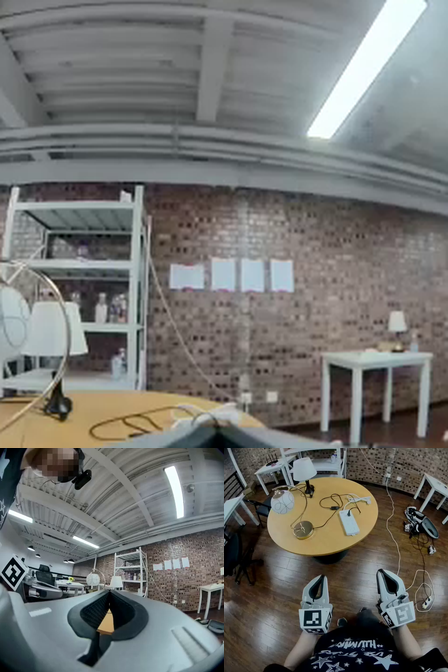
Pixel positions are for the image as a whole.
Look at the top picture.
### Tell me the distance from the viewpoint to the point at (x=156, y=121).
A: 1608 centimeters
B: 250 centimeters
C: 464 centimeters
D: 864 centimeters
B: 250 centimeters

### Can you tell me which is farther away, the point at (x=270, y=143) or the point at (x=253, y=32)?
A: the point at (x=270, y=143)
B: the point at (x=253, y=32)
A: the point at (x=270, y=143)

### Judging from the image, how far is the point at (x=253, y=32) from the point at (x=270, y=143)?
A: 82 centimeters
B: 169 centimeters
A: 82 centimeters

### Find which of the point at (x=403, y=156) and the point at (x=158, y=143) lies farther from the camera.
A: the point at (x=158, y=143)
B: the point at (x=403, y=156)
B: the point at (x=403, y=156)

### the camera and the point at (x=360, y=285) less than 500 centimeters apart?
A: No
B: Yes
B: Yes

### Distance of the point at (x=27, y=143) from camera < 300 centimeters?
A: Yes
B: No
A: Yes

